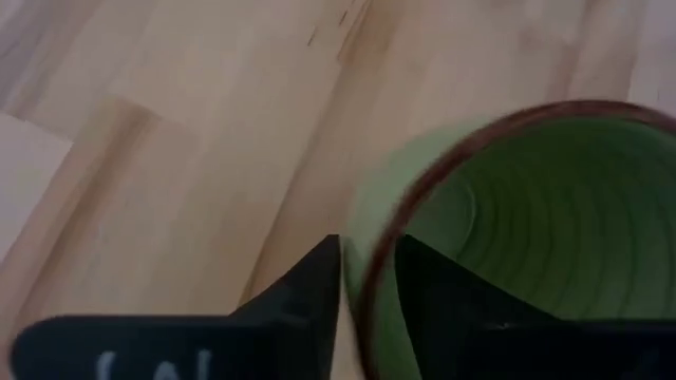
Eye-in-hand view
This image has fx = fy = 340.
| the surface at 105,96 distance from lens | 15.2 centimetres |
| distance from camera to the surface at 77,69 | 15.1 centimetres |
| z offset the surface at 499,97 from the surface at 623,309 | 10.2 centimetres |
